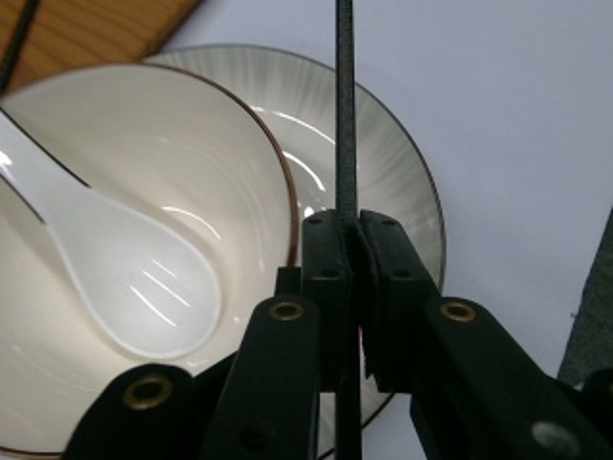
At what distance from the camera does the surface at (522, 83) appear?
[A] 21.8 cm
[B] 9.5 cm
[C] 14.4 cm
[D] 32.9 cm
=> [A]
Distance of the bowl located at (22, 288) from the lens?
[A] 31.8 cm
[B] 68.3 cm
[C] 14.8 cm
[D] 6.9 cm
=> [C]
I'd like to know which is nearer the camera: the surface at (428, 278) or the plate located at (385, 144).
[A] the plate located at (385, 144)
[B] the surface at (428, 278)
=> [B]
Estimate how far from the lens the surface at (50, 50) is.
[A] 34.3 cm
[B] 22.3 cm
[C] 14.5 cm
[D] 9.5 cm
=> [B]
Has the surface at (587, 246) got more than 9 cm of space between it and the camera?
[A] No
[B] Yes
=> [B]
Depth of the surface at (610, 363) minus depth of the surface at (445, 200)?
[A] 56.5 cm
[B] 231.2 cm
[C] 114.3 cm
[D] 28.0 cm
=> [A]
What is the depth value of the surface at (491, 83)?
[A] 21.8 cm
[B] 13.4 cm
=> [A]
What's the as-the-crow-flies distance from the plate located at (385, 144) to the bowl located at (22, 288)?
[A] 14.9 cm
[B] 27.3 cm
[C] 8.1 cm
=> [A]
